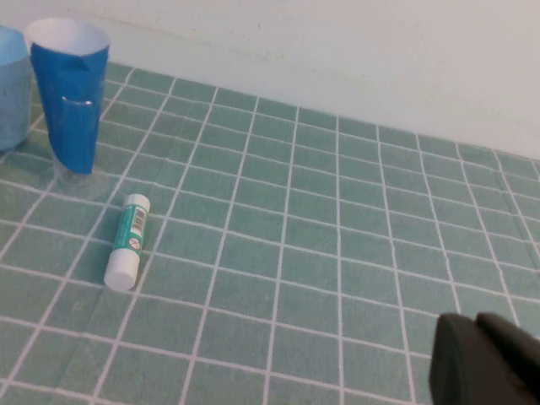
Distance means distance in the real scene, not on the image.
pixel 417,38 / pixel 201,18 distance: 23.3 cm
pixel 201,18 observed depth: 55.3 cm
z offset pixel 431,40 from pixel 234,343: 21.3 cm
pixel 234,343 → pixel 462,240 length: 25.7 cm
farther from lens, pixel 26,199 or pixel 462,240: pixel 462,240
